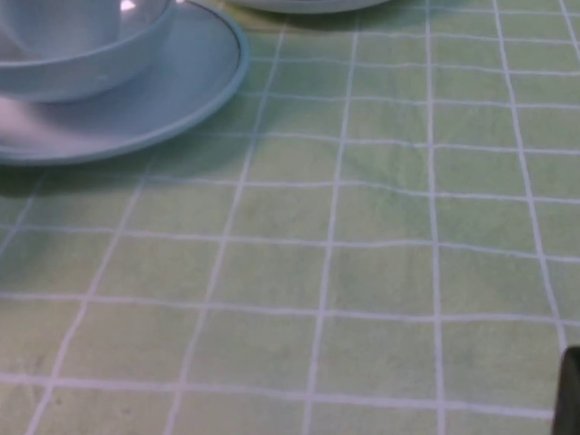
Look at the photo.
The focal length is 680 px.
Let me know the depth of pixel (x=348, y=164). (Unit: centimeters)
35.7 centimeters.

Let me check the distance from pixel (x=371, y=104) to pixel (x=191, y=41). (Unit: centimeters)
12.0 centimeters.

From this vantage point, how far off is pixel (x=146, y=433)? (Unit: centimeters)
25.2 centimeters.

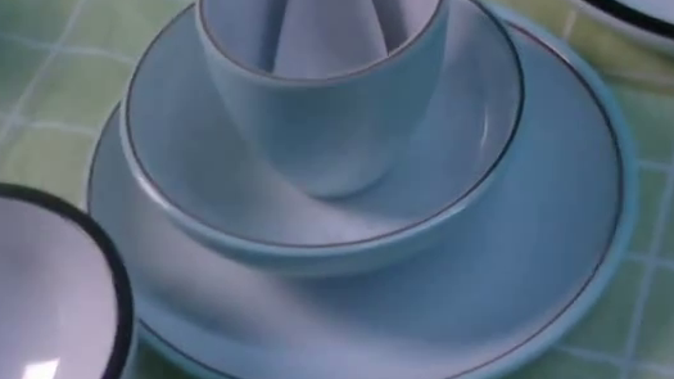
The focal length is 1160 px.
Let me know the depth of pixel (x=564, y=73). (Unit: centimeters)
43.0 centimeters.

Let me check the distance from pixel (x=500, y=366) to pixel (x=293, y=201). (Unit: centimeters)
8.9 centimeters.

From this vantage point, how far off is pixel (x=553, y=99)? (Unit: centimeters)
42.4 centimeters.

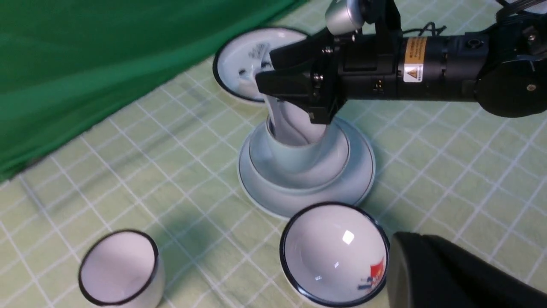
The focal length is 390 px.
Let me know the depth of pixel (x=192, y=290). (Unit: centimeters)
43.1 centimeters.

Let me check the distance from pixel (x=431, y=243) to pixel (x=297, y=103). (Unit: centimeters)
29.5 centimeters.

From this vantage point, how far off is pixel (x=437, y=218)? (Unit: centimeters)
47.1 centimeters.

